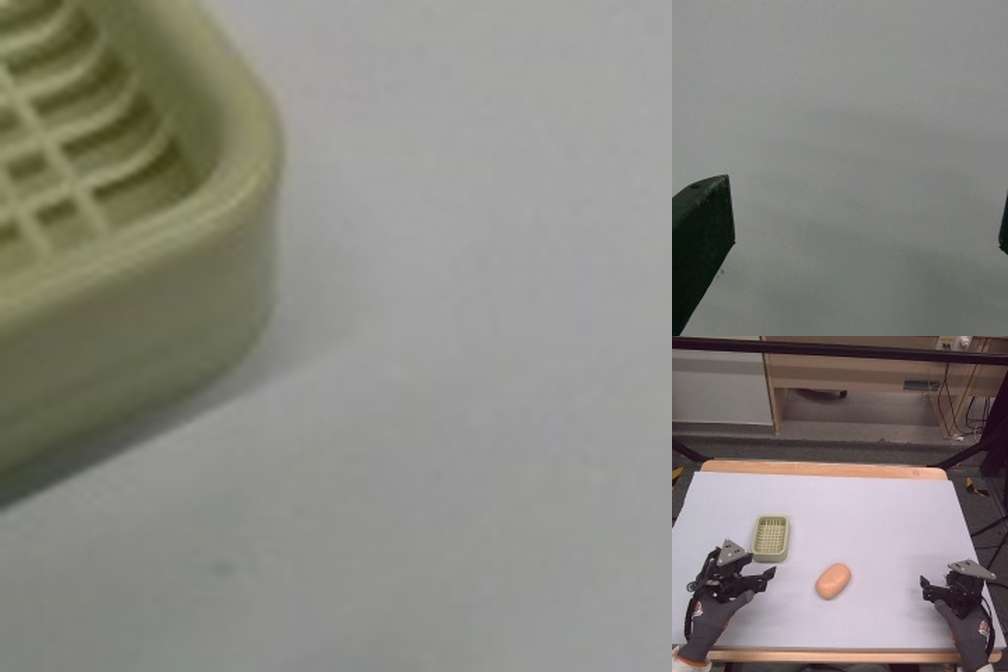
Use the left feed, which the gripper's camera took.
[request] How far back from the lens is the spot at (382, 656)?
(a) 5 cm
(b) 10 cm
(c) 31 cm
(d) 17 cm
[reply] (d)
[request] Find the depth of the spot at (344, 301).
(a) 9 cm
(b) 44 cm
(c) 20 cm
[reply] (c)
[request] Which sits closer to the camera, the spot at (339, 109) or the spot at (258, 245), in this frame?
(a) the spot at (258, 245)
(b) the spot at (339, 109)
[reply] (a)
